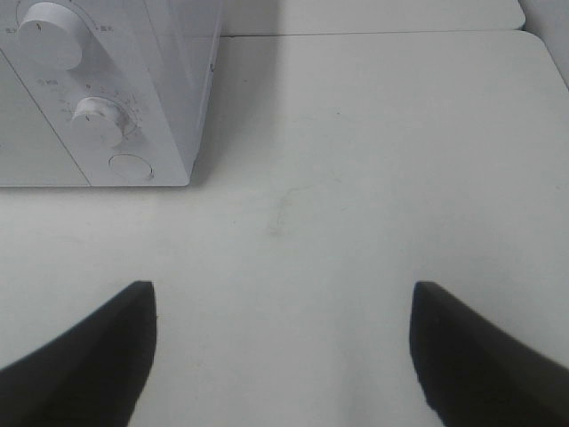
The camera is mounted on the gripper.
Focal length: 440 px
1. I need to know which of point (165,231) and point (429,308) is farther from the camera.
point (165,231)
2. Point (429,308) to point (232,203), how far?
32.4 centimeters
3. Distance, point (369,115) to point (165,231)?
24.5 centimeters
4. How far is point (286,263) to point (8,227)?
26.1 centimeters
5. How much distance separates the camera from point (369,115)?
48.1 centimeters
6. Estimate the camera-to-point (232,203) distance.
42.0 centimeters
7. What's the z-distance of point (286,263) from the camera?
38.1 centimeters
